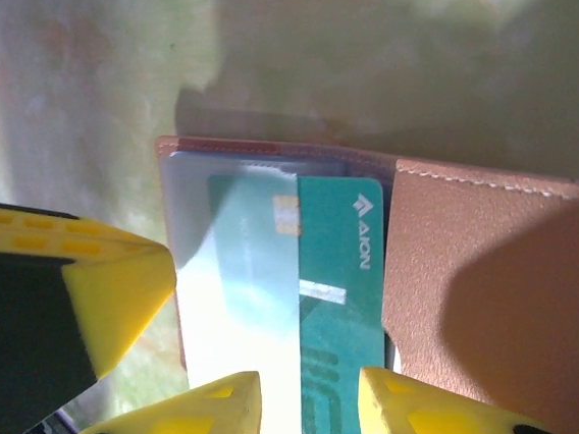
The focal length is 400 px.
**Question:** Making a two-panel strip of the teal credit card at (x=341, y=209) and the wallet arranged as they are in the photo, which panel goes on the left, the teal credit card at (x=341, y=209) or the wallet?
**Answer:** the teal credit card

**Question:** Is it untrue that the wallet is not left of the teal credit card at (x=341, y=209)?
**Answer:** no

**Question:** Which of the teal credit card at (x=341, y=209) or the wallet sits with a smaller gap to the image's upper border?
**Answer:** the teal credit card

